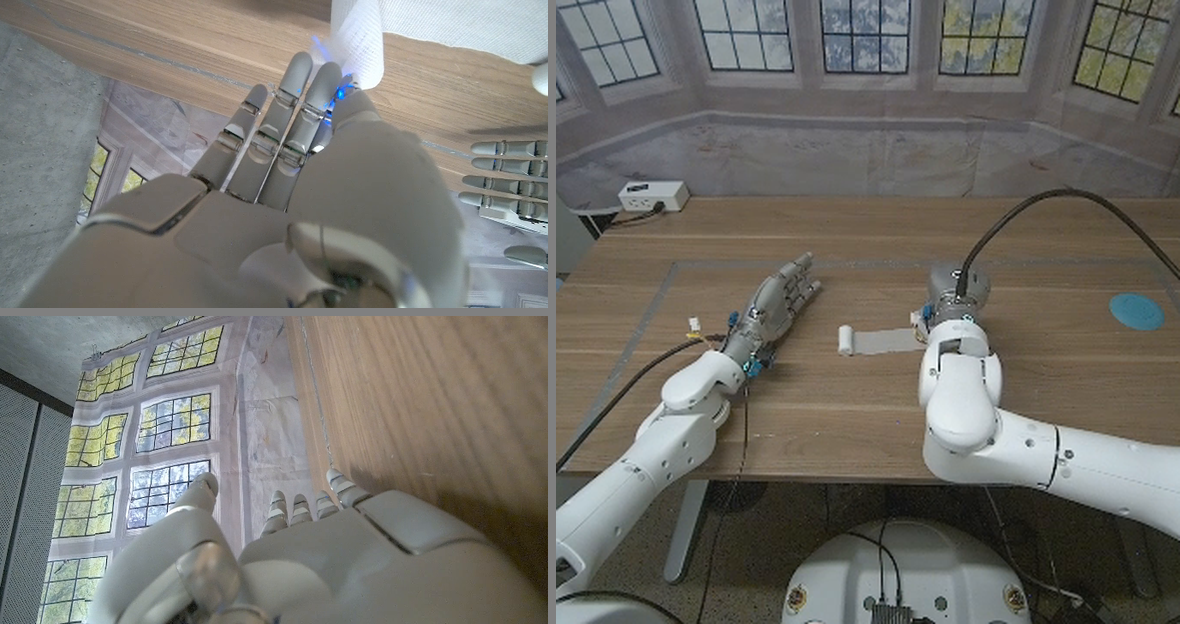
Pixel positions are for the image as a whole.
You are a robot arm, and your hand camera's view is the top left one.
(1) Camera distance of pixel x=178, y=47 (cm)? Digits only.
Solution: 30.4
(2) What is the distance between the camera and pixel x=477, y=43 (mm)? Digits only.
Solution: 147
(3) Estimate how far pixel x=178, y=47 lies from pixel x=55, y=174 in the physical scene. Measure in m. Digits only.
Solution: 0.697
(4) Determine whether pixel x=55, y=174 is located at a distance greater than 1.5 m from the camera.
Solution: No.
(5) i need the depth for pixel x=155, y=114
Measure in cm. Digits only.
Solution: 62.1
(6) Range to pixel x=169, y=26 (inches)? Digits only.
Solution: 10.4
